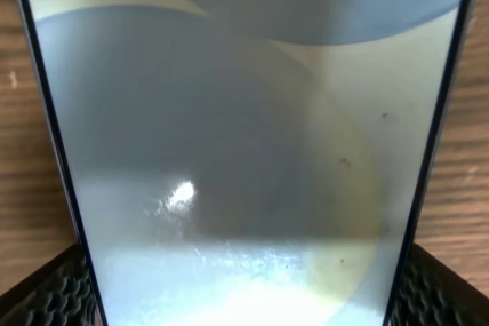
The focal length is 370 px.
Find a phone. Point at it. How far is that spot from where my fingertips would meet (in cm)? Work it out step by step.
Where the fingertips would meet: pixel (227, 265), depth ≈ 9.5 cm
Phone: pixel (246, 48), depth ≈ 6.5 cm
Forward = object depth − fingertip depth = 6.5 − 9.5 = -3.0 cm
Right of the fingertips ≈ 0.4 cm
Down from the fingertips ≈ -4.9 cm
Straight-line distance = √(forward² + right² + down²) = √((-3.0)² + 0.4² + (-4.9)²) = 5.8 cm
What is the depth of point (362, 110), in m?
0.07
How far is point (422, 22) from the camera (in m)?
0.06
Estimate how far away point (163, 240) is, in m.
0.08
